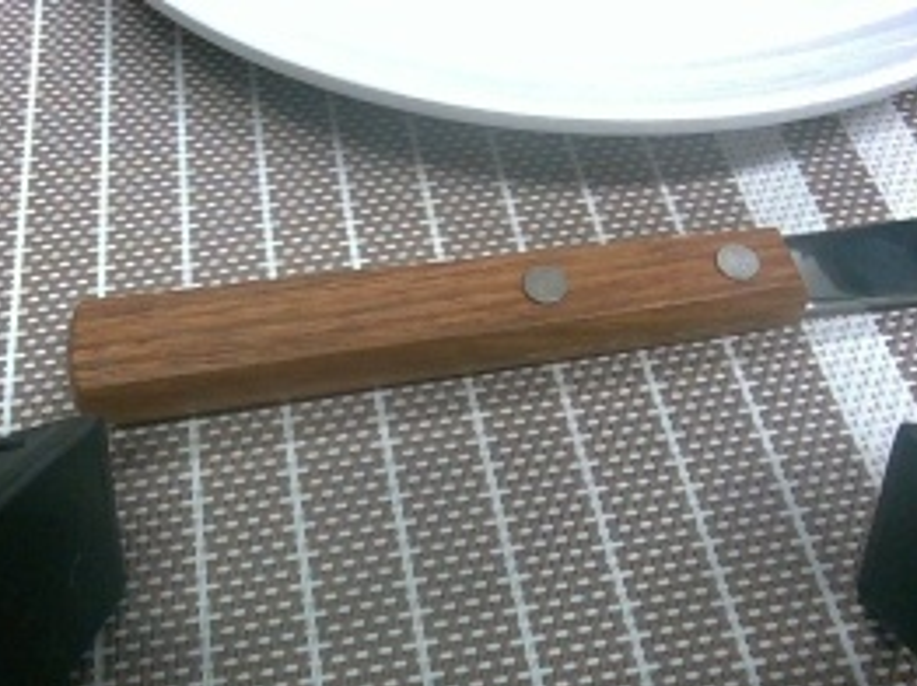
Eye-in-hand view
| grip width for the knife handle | 0.015 meters |
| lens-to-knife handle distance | 0.100 meters |
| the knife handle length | 0.098 meters |
